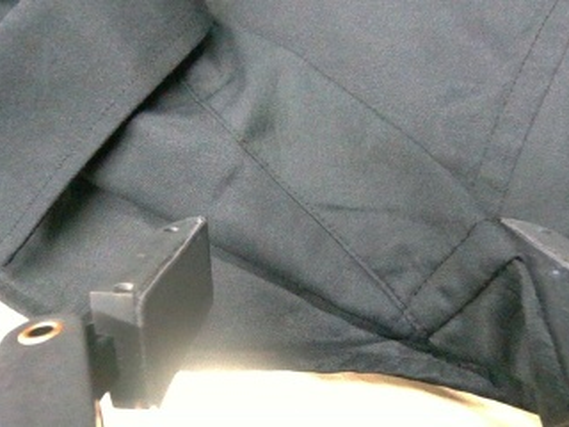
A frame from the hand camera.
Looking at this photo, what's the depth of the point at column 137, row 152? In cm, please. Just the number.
14.9

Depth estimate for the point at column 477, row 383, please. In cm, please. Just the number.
9.2

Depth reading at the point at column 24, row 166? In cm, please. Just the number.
15.3

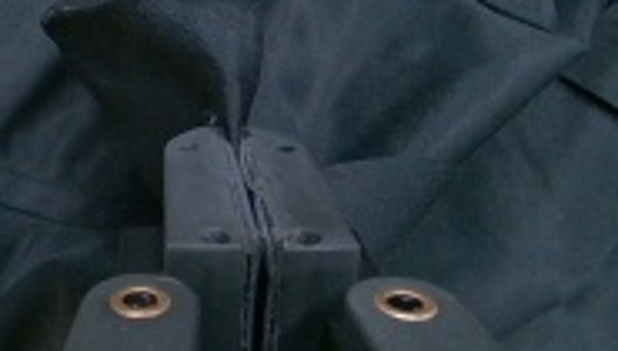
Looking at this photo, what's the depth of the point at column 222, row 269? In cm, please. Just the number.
8.3

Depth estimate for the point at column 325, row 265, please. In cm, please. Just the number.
8.4

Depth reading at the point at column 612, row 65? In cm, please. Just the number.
29.2

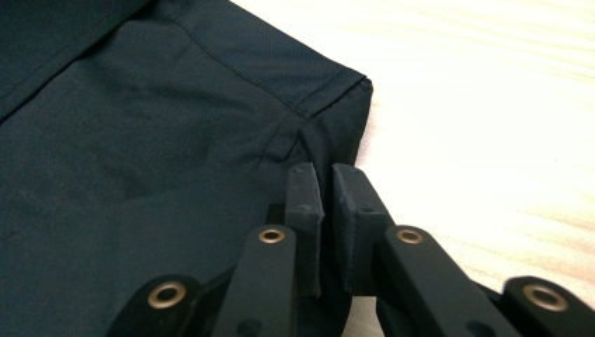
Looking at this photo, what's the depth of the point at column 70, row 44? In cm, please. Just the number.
14.2

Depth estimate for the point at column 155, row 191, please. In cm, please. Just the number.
10.2

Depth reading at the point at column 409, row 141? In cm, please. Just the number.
12.6

